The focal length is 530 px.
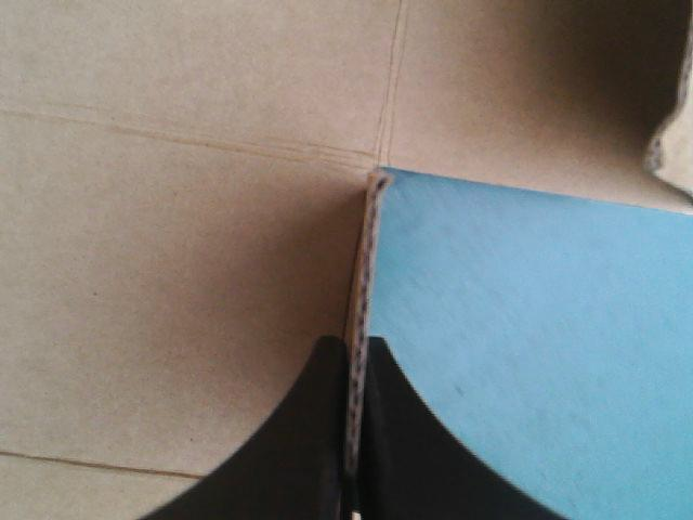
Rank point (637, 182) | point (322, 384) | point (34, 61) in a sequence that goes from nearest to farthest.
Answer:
point (322, 384) < point (34, 61) < point (637, 182)

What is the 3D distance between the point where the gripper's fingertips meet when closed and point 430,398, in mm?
86

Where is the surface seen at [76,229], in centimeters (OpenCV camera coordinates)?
(-8.6, -0.2, 17.2)

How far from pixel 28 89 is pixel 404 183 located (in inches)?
4.78

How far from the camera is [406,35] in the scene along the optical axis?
17.8cm

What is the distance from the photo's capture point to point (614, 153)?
0.194m

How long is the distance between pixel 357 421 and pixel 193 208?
105 mm

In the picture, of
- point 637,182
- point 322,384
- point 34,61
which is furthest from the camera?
point 637,182

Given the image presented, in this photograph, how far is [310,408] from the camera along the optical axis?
3.43 inches

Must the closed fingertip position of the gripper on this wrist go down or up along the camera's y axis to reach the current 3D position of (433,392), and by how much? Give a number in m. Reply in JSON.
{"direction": "down", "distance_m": 0.026}

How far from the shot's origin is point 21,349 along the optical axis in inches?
6.89

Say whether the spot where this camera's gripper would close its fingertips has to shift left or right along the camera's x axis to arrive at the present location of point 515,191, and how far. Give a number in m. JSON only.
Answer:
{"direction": "right", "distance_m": 0.059}

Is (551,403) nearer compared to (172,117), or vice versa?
(172,117)

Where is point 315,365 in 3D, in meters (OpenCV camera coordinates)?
(-0.006, 0.025, 0.102)

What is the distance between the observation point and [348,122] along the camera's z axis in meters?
0.179

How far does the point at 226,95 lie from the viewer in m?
0.172

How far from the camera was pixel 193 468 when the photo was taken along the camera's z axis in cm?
18.9

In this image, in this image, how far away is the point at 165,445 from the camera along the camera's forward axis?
187mm

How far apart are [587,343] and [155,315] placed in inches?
6.18

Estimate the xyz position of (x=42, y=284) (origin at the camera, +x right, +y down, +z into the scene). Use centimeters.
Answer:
(-9.7, 1.6, 17.3)

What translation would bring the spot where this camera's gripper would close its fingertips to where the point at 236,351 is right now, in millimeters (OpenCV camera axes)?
(-39, 8, 62)

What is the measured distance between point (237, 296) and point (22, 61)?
0.319 ft

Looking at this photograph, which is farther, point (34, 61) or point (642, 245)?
point (642, 245)

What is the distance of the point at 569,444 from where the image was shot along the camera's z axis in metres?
0.209

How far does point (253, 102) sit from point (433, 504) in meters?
0.140

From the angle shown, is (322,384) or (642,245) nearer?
(322,384)

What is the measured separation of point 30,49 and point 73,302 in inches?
3.12
